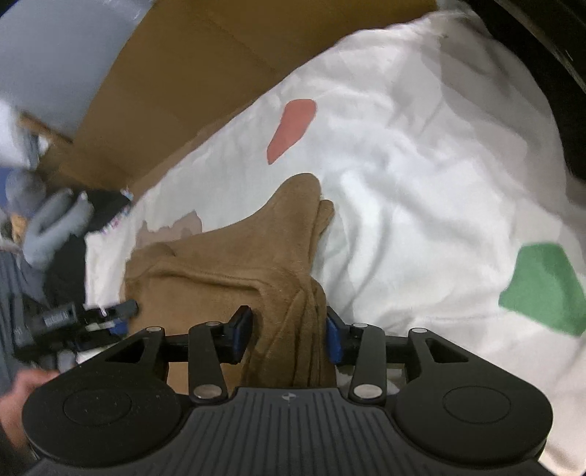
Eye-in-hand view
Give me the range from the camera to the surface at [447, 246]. approximately 4.8 in
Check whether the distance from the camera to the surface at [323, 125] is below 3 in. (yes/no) no
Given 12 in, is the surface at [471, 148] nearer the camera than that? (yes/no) yes
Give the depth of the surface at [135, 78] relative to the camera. approximately 13.1 in
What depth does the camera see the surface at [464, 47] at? approximately 5.4 in
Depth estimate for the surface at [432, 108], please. approximately 5.9 in
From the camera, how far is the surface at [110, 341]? approximately 10.3 in
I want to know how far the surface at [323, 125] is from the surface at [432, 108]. approximately 3.7 in
